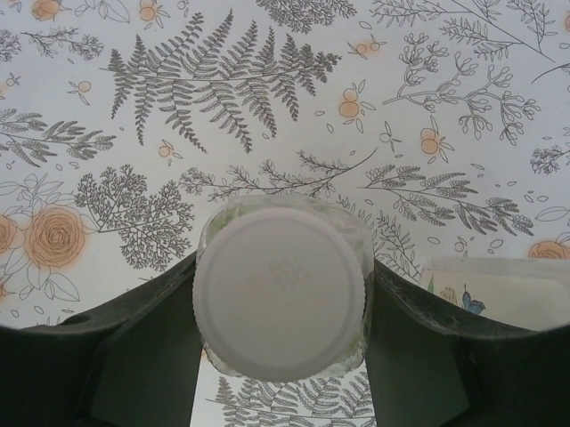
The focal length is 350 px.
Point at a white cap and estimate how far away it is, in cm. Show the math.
Pixel: (280, 279)
Endpoints: (279, 208), (279, 381)
Size in the image = 381 − 208 = 173 px
True size ≈ 4.9 cm
Distance from the camera = focal length × true size ÷ size in the image = 350 × 4.9 ÷ 173 = 9.9 cm
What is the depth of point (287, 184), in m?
0.228
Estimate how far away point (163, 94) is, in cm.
23.7
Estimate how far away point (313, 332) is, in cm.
9.8
